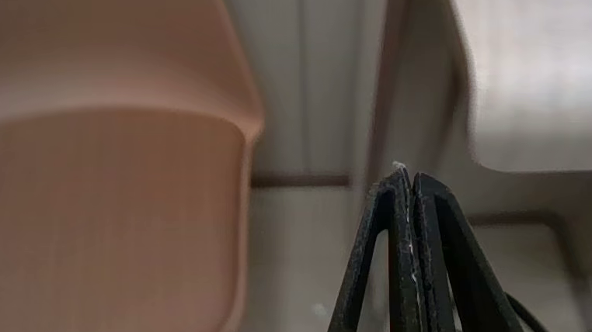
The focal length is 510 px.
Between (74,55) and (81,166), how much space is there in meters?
0.13

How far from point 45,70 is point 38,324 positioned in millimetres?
286

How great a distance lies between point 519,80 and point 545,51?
2.6 centimetres

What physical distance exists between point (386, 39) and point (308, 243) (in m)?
0.62

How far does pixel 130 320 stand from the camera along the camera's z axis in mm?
466

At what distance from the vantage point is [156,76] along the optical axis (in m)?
0.61

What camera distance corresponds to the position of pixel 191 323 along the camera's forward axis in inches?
18.11

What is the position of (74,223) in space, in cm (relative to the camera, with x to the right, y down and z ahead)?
(-21.2, 5.7, 51.9)

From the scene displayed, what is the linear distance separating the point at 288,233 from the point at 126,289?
557 millimetres

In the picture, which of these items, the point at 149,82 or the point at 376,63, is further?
the point at 149,82

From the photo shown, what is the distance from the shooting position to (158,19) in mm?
558

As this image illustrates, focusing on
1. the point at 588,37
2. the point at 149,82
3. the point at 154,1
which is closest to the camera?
the point at 588,37

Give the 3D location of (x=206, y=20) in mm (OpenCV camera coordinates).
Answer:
(-88, -146, 540)

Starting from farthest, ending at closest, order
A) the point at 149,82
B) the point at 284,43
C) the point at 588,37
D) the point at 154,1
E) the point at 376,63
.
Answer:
the point at 284,43 > the point at 149,82 > the point at 154,1 > the point at 376,63 > the point at 588,37

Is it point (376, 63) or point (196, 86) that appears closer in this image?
point (376, 63)

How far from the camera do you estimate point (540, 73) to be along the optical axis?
0.834 ft

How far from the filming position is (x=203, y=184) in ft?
1.76

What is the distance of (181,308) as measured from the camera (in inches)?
18.42

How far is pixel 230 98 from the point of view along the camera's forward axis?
608 millimetres

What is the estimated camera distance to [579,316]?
32.36 inches

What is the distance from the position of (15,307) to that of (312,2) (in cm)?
49.3

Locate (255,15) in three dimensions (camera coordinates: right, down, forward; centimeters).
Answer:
(-5.3, -20.4, 71.9)

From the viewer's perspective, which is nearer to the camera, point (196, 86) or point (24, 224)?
point (24, 224)
